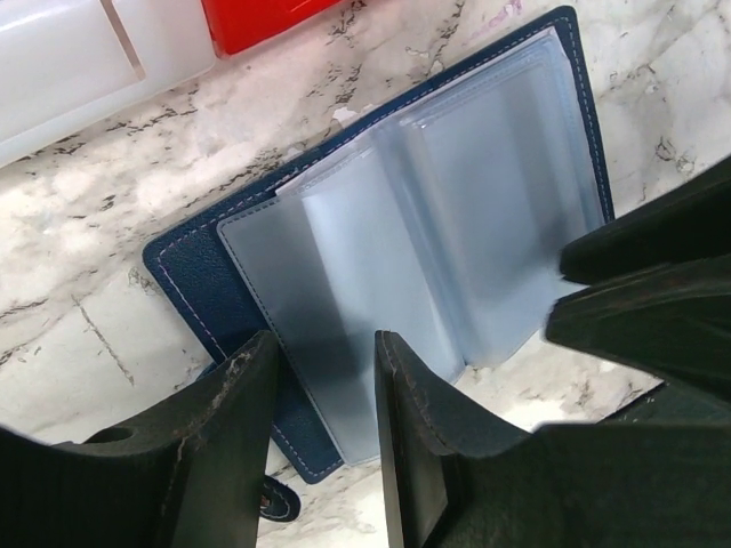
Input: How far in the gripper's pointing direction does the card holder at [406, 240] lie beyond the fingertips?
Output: ~3.0cm
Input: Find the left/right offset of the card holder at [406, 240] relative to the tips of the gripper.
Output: right: 2.5cm
